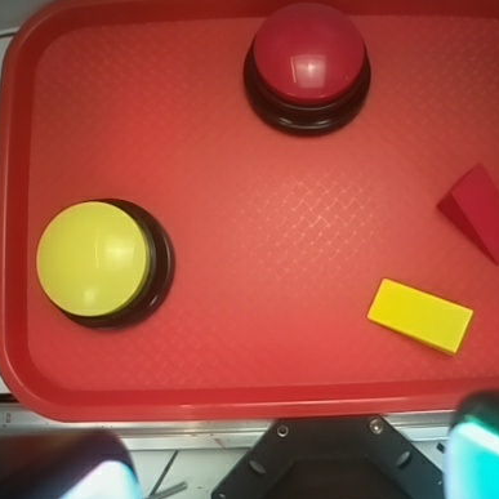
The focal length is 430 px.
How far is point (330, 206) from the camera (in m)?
0.29
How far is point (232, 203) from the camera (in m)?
0.29
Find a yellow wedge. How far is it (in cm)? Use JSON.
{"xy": [419, 315], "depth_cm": 27.6}
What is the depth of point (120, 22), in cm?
29.9
